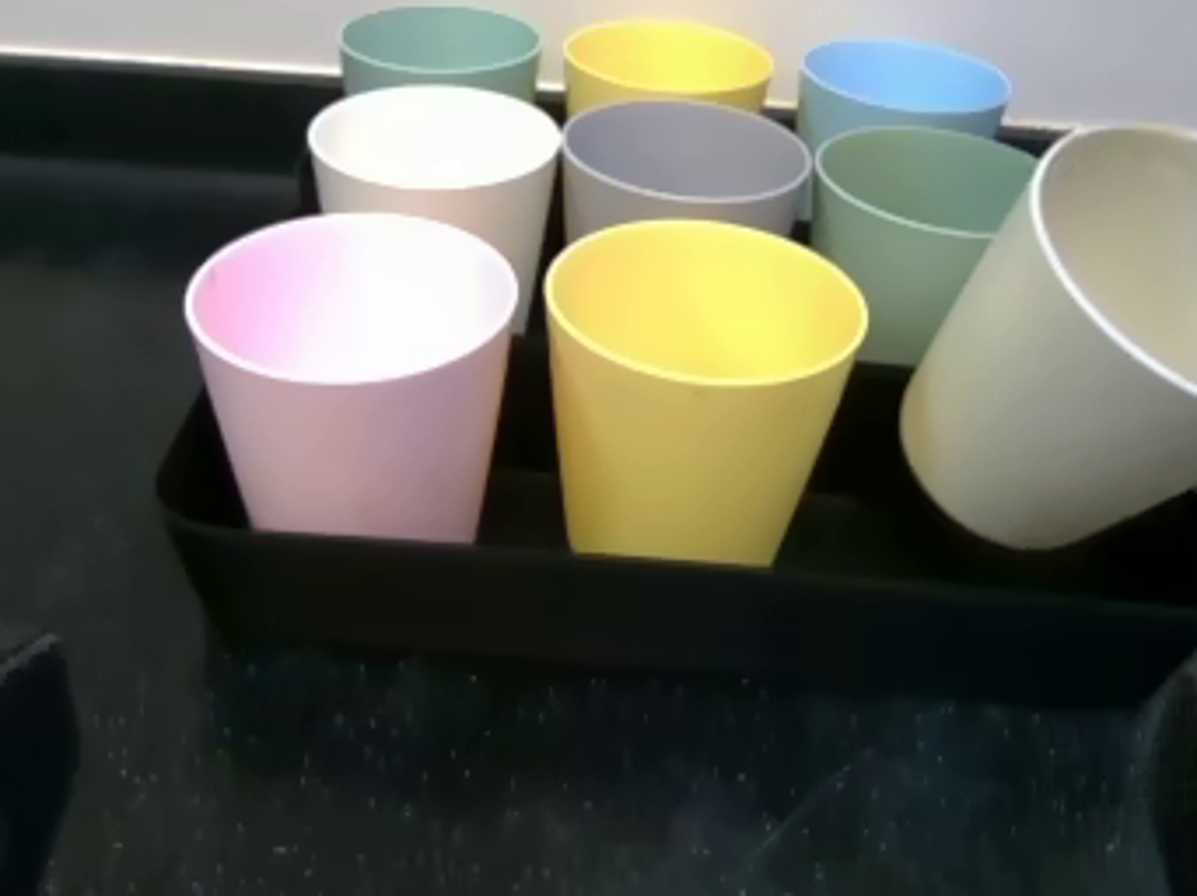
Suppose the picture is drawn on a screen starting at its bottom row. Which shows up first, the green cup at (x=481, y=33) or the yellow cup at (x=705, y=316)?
the yellow cup

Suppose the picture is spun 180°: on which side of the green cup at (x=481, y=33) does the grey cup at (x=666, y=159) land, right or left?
left

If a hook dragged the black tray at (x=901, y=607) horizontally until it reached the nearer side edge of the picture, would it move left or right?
right

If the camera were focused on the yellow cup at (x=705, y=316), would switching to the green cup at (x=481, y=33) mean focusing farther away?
yes

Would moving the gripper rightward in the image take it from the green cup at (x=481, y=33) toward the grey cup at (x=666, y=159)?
yes

